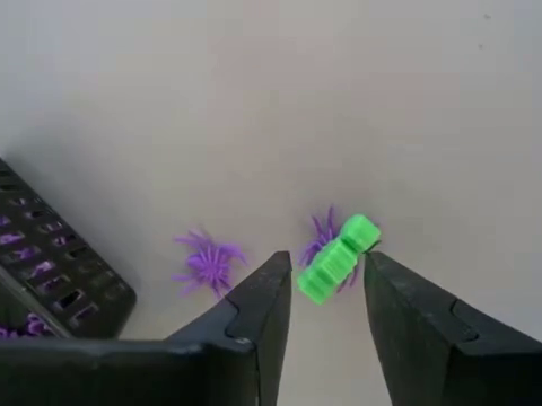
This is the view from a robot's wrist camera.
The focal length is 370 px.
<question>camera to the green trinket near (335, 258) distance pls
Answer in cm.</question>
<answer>The camera is 12.8 cm from the green trinket near (335, 258).</answer>
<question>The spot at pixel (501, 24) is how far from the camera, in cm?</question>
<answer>About 12.8 cm.</answer>
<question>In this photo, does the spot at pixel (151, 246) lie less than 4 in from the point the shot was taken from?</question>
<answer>no</answer>
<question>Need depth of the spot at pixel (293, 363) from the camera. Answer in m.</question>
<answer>0.166 m from the camera.</answer>
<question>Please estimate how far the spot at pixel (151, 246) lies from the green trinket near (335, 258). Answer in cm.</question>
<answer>Just about 8.3 cm.</answer>
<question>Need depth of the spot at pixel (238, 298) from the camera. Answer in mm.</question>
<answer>The camera is 74 mm from the spot at pixel (238, 298).</answer>
